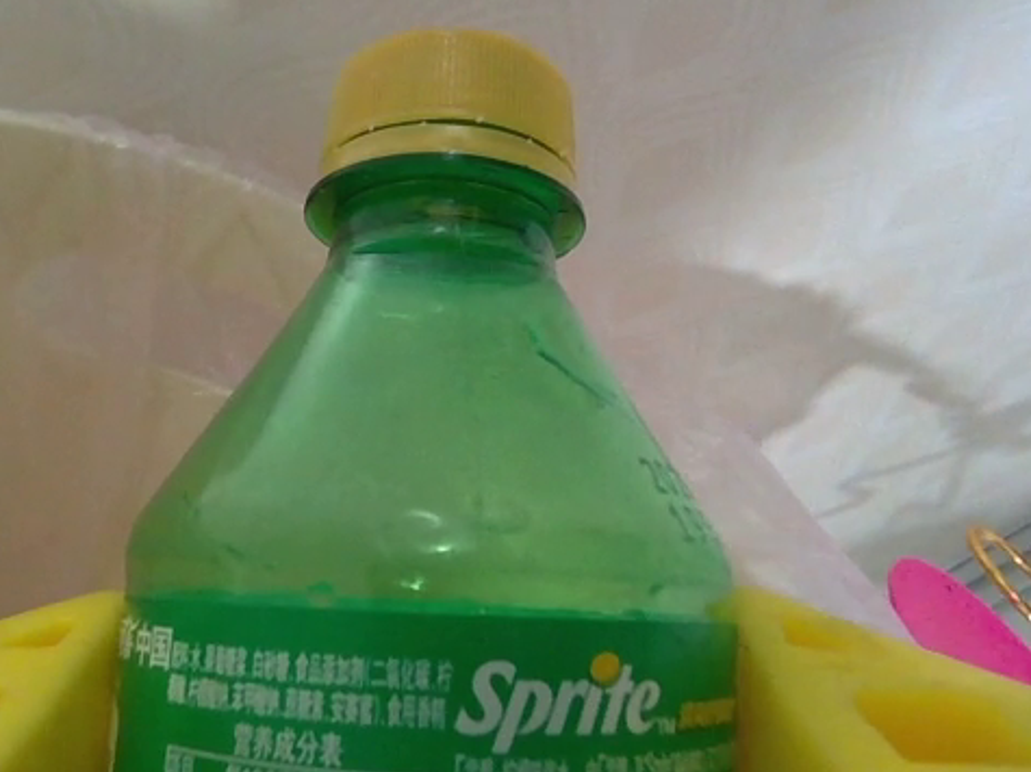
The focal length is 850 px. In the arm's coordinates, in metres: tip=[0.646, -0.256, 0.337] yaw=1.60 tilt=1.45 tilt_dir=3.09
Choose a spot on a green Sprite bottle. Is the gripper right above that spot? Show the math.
Green Sprite bottle: pixel (433, 486)
Spot straight below the gripper: (415, 638)
Offset right in the image ≈ -0.015 m, ignoring height (the point only appears right of the landing spot because of the viewpoint)
Offset up in the image ≈ -0.006 m, ignoring height (the point only appears above the landing spot because of the viewpoint)
Image right, in the arm's axes = (cos(yaw), sin(yaw)) = (cos(1.60), sin(1.60)) = (-0.029, 1.000)
Image up, in the arm's axes = (-sin(yaw), cos(yaw)) = (-1.000, -0.029)
Move = offset right · image right + offset up · image up = -0.015 · (-0.029, 1.000) + (-0.006) · (-1.000, -0.029) = (0.006, -0.015) m
Target = tip + move = (0.646, -0.256) + (0.006, -0.015) = (0.652, -0.271) m
Distance to move = √(0.006² + (-0.015)²) = 0.016 m
Lined up (within 0.02 m)? 0.016 < 0.02, so yes
